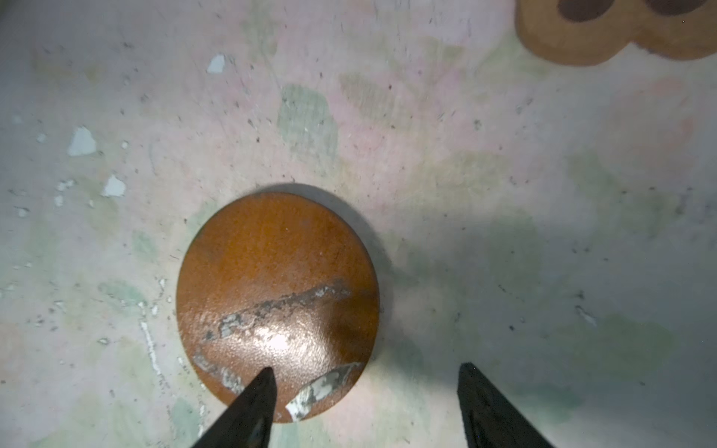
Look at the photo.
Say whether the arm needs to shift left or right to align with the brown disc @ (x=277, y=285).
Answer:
left
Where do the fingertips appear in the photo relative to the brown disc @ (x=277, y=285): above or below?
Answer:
below
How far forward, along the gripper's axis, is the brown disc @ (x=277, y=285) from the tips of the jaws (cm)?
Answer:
4.2
